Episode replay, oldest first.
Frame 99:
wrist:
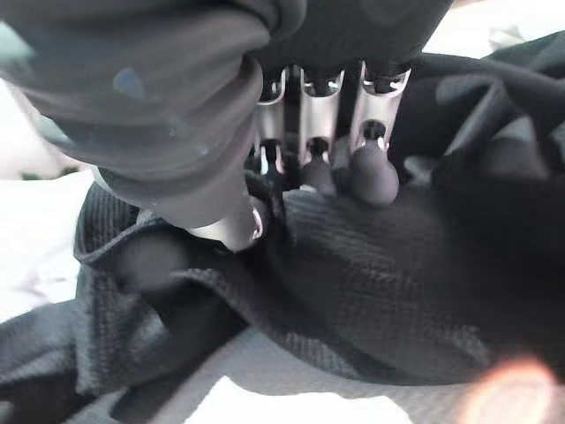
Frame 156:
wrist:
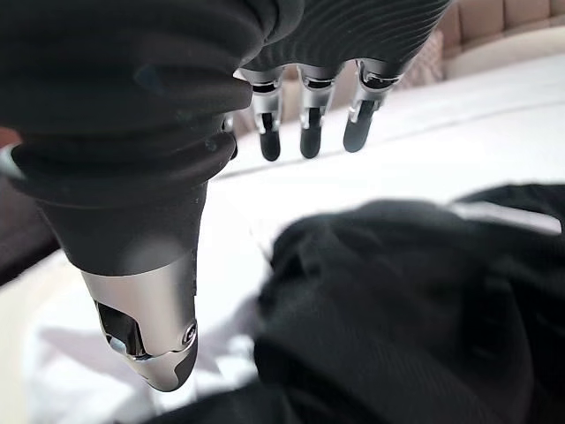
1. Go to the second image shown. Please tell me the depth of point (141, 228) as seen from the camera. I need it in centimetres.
I'd estimate 6.3 cm.
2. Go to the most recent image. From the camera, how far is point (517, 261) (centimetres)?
12.9 cm, roughly.
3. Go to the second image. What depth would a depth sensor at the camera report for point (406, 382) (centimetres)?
Looks like 9.2 cm.
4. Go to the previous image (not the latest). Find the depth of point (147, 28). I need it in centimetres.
I'd estimate 3.1 cm.
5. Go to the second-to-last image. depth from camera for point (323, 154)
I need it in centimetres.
It's roughly 11.5 cm from the lens.
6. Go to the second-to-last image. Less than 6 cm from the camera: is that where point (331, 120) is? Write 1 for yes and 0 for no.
0
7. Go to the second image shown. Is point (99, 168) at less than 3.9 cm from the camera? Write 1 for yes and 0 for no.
0
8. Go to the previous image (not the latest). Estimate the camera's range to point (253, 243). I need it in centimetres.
8.4 cm, roughly.
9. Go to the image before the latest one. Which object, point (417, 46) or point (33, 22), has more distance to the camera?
Point (417, 46) is further.
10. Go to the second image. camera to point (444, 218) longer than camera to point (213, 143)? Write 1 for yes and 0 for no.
1
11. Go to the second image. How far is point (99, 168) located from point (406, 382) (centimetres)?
10.6 cm or so.
